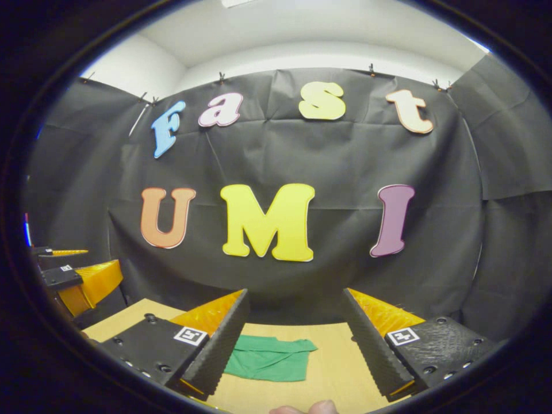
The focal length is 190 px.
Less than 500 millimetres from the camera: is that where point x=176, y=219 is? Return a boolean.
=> False
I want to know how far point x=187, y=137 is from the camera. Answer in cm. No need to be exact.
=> 79 centimetres
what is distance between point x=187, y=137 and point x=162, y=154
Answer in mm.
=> 174 millimetres
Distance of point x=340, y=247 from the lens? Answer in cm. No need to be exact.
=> 61 centimetres
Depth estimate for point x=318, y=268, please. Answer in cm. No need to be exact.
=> 62 centimetres
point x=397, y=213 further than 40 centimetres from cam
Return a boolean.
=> True
